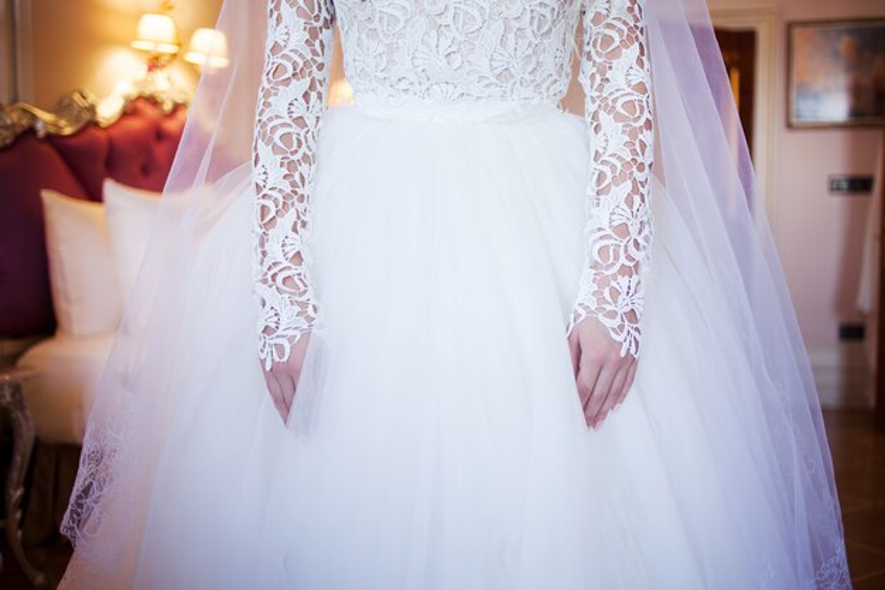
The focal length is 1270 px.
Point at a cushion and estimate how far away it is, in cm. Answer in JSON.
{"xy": [79, 266], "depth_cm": 420.8}
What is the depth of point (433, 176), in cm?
226.8
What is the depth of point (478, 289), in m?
2.151
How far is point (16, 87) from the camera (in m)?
4.551
